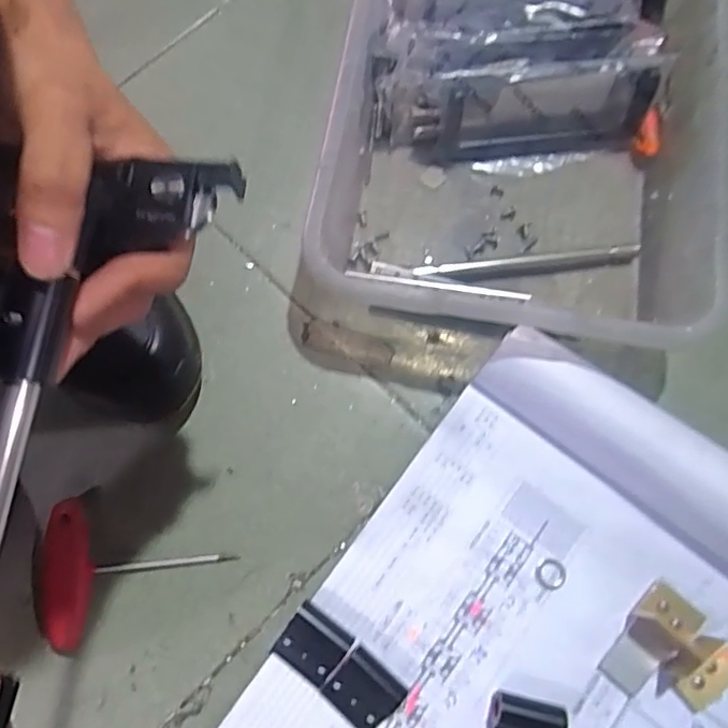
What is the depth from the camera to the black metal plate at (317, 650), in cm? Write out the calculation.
Opposite edges: (287, 623), (339, 665)
Real size across the line of sight ≈ 4.2 cm
Size in pixels = sqrt((339 - 287)^2 + (665 - 623)^2) = 67 px
Focal length ≈ 620 px
Distance = focal length * real size / size in pixels = 620 * 4.2 / 67 = 38.9 cm
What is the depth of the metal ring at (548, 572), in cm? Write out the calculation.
Opposite edges: (550, 558), (550, 591)
Real size across the line of sight ≈ 2.2 cm
Size in pixels = 591 - 558 = 33 px
Distance = focal length * real size / size in pixels = 620 * 2.2 / 33 = 41.3 cm
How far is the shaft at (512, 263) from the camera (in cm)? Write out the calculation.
Opposite edges: (413, 276), (639, 252)
Real size across the line of sight ≈ 16.9 cm
Size in pixels = sqrt((639 - 413)^2 + (276 - 252)^2) = 227 px
Distance = focal length * real size / size in pixels = 620 * 16.9 / 227 = 46.2 cm
